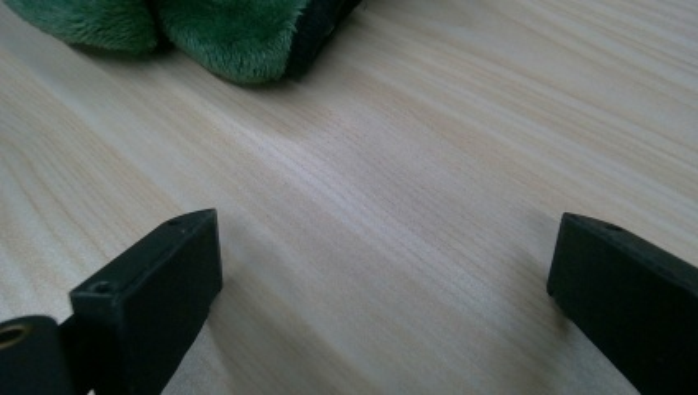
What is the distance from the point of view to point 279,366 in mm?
89

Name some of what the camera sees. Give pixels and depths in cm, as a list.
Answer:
- fleece (231, 28): 12.0 cm

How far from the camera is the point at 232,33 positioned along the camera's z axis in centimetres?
12.0

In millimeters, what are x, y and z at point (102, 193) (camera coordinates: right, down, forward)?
(-77, -1, 112)

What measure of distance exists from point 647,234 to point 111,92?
185 millimetres

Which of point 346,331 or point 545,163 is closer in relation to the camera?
point 346,331

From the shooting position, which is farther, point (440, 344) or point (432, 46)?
point (432, 46)

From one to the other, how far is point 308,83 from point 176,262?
8.9cm

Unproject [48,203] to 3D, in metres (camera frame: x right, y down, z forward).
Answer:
(-0.093, 0.002, 0.110)

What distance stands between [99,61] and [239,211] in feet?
0.299

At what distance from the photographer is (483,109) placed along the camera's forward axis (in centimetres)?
12.8

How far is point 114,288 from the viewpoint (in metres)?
0.051

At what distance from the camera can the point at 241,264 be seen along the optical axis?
101 mm

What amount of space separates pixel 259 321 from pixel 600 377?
87 mm

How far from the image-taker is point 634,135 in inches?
4.82

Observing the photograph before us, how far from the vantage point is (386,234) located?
0.105 m

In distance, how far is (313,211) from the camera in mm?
109

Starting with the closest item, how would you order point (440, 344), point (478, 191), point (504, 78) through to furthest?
point (440, 344) → point (478, 191) → point (504, 78)
